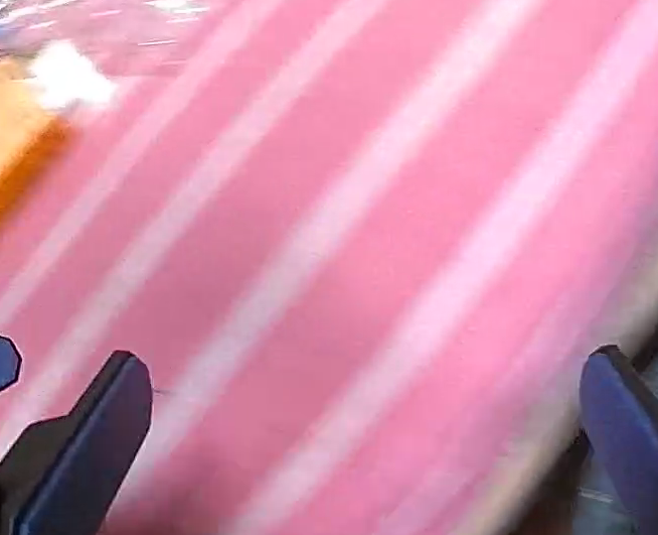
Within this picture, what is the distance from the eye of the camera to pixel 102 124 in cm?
37.6

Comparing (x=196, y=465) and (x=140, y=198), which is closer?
(x=196, y=465)

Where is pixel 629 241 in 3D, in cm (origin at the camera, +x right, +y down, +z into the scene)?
(16.6, -1.2, 31.6)

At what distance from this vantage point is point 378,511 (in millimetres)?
291

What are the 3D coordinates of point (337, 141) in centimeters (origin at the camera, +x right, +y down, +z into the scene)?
(0.4, -6.0, 29.5)

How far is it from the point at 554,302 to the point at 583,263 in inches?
0.99

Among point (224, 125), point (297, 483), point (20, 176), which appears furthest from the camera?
point (20, 176)

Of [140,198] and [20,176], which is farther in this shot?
[20,176]

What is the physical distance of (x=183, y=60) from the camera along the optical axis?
361 millimetres

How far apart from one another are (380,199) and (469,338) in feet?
0.253

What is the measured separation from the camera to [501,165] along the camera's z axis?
28.5 centimetres

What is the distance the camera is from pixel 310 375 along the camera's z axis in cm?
28.4

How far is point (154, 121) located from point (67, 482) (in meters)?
0.298

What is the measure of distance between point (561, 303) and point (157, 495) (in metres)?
0.221

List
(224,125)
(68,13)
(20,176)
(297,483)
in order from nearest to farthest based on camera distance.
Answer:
(297,483) → (224,125) → (20,176) → (68,13)

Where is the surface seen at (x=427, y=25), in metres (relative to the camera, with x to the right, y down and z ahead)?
(0.049, -0.121, 0.293)

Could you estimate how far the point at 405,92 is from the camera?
291mm

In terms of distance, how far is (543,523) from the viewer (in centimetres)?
62.3

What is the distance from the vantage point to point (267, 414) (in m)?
0.285

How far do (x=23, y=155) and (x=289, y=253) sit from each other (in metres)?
0.207

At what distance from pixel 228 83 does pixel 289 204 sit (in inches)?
3.48

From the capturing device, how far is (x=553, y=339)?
302mm

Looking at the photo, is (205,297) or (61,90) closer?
(205,297)
